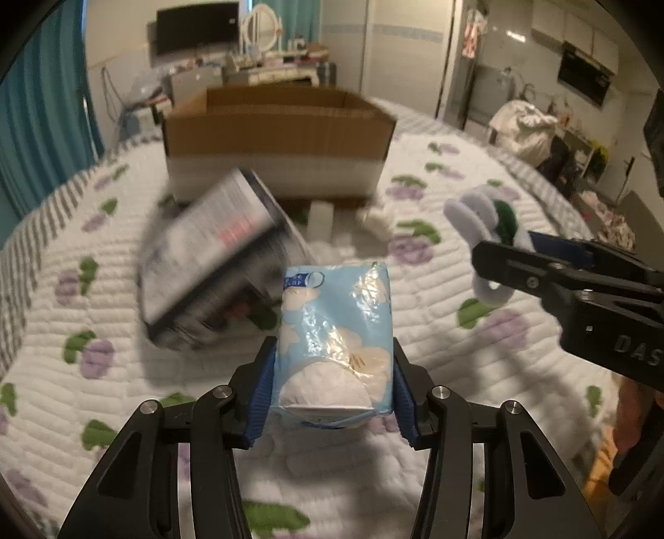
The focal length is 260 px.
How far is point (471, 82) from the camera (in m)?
2.032
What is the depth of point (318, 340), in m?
0.104
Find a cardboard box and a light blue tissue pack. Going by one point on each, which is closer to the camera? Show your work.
Cardboard box: at (312, 143), depth ≈ 20.2 cm
Light blue tissue pack: at (333, 365), depth ≈ 9.7 cm
Compare the depths: 9.7 < 20.2
Answer: light blue tissue pack
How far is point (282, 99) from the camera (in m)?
0.303
